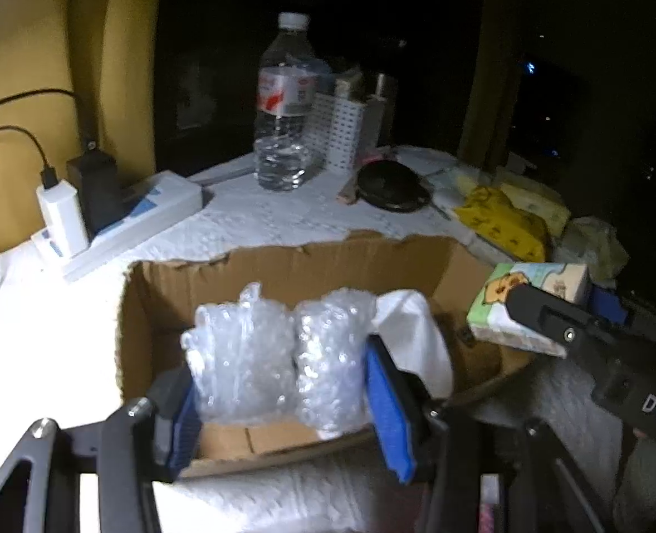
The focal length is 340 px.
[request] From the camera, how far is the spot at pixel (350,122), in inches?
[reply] The depth is 17.6 in.
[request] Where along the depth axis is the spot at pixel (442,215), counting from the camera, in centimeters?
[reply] It's roughly 45.6 cm from the lens.
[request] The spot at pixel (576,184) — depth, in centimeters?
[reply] Its depth is about 163.3 cm.
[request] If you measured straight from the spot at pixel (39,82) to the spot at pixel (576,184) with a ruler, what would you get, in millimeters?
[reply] ~2315 mm
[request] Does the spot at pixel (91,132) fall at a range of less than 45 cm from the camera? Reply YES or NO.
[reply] YES
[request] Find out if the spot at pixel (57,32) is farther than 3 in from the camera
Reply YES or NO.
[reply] YES
